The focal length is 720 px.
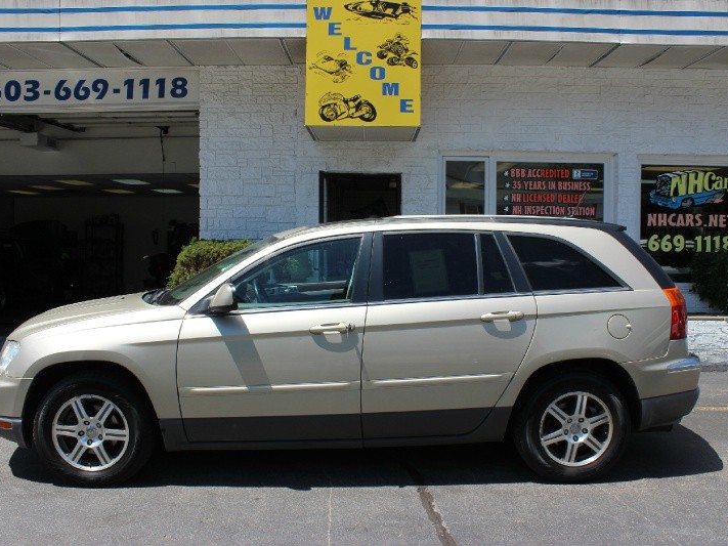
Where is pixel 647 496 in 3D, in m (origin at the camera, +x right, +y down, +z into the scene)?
(1.86, 1.46, 4.70)

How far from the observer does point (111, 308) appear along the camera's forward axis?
505 cm

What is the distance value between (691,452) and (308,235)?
11.3ft

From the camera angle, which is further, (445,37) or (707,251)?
(707,251)

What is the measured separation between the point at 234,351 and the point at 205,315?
1.04 feet

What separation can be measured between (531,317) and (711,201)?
259 inches

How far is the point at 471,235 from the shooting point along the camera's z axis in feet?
16.6

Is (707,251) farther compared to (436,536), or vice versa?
(707,251)

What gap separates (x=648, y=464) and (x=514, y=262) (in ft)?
6.15

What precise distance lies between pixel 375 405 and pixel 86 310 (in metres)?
2.15

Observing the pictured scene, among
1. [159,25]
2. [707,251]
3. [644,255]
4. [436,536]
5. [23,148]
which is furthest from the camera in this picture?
[23,148]

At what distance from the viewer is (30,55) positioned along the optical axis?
30.5 feet

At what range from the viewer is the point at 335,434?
477 centimetres

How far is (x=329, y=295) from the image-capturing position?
486 cm

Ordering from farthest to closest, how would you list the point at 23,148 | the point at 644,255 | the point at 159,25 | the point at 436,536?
the point at 23,148 → the point at 159,25 → the point at 644,255 → the point at 436,536

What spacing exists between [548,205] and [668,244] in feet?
5.88

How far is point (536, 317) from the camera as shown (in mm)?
4821

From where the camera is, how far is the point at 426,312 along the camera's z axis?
4753 mm

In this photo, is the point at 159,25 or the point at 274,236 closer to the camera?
the point at 274,236

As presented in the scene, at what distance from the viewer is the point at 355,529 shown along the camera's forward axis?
4.18 m

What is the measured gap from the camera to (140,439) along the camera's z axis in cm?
474

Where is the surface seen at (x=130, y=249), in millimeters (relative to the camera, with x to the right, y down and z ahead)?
(-6943, -700, 21565)

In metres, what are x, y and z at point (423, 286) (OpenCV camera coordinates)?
(0.40, 0.09, 4.88)
